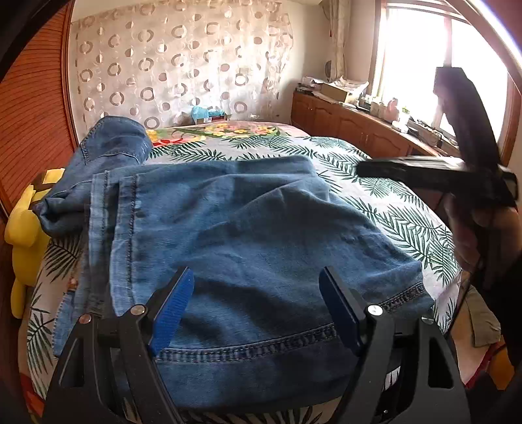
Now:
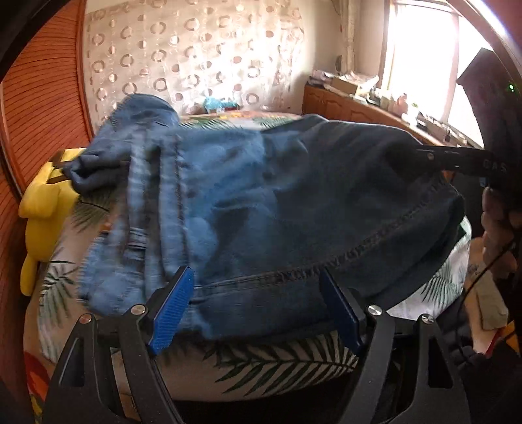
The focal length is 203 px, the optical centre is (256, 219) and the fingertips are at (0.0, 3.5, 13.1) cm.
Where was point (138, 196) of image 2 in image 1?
[97, 251]
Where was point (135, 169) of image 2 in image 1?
[94, 220]
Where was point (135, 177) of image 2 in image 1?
[93, 229]
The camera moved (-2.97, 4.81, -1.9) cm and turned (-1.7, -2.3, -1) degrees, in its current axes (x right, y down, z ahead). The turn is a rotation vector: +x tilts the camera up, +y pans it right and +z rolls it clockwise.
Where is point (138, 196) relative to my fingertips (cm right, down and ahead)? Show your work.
Same point in image 1: (97, 251)
Lens distortion: too large to triangulate
Estimated depth ~ 15.5 cm
Right of the camera ~ -10.3 cm
Down from the camera ~ -2.1 cm
From the fingertips = (right, down, depth) - fingertips = (-10.3, -2.1, 15.5) - (0.0, 3.5, 13.1) = (-10.3, -5.6, 2.4) cm
Between the fingers? no
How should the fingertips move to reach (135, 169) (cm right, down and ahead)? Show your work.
Same point in image 1: (94, 220)
Lens distortion: too large to triangulate
Estimated depth ~ 16.6 cm
Right of the camera ~ -11.7 cm
Down from the camera ~ -4.9 cm
From the fingertips = (right, down, depth) - fingertips = (-11.7, -4.9, 16.6) - (0.0, 3.5, 13.1) = (-11.7, -8.4, 3.5) cm
Between the fingers? no
